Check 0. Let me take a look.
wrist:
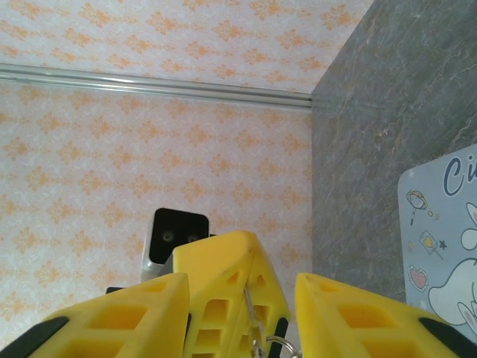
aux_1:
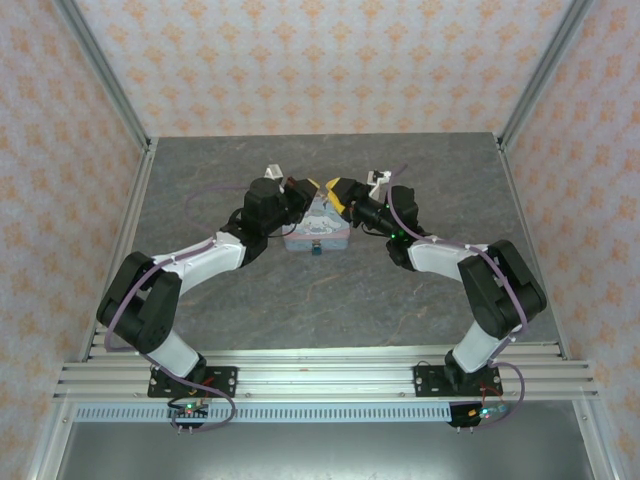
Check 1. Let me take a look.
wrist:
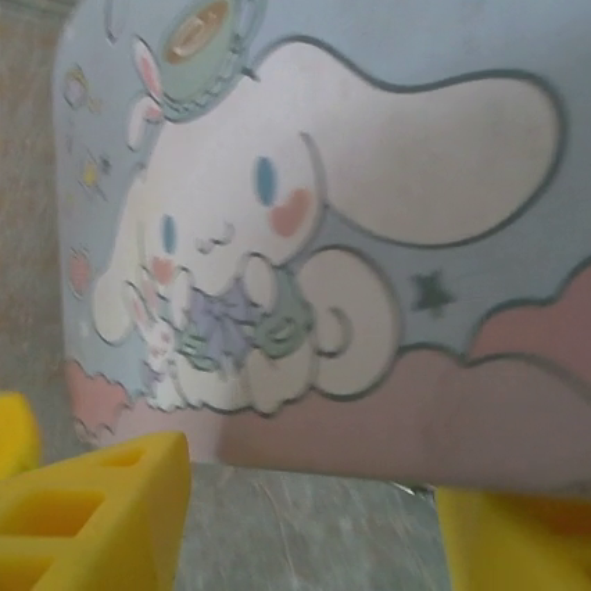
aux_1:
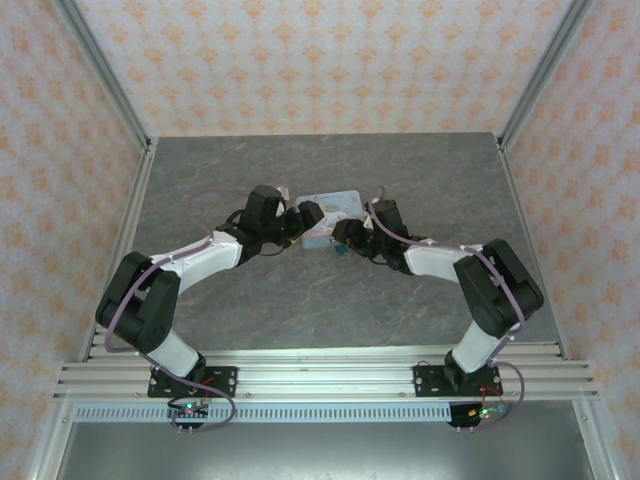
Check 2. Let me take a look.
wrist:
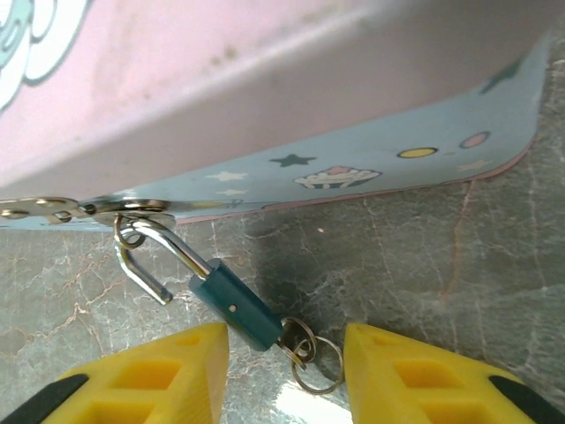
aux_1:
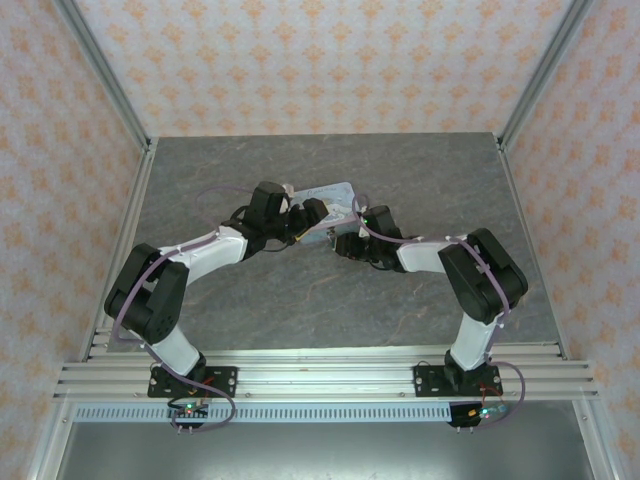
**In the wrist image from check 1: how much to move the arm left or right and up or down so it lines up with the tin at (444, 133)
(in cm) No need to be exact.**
right: 1; up: 6

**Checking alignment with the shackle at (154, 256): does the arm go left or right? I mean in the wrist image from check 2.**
left

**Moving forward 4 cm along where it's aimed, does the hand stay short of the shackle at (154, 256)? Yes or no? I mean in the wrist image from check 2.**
yes

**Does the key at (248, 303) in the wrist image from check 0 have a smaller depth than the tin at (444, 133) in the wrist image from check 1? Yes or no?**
no

